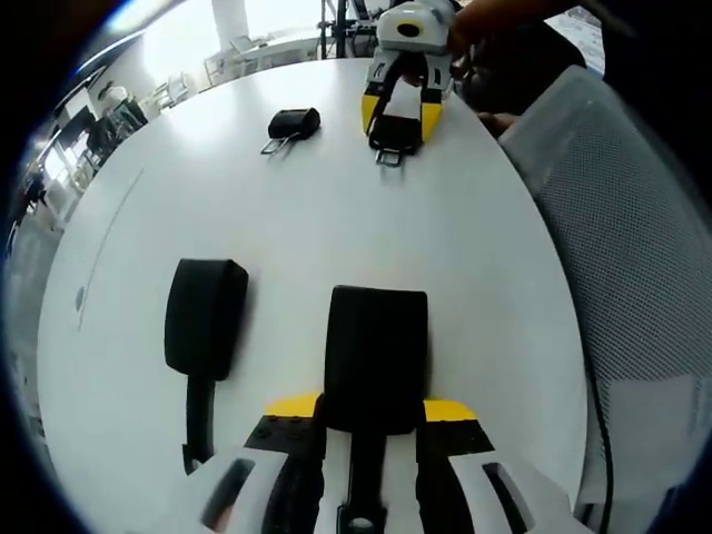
Distance of pixel 485,142 from the lens?
A) 223mm
B) 463mm

A) 223mm

Pixel 434,310 — depth?
A) 30mm
B) 14mm
C) 65mm
D) 143mm

D) 143mm

is pixel 453,228 further away than 73mm from cam
A) Yes
B) No

A) Yes

I'd like to know which is nearer the camera: pixel 419,414 or pixel 486,348.
A) pixel 486,348
B) pixel 419,414

B) pixel 419,414

Distance from pixel 434,310 to pixel 178,350?
A) 41mm
B) 162mm
C) 81mm

B) 162mm

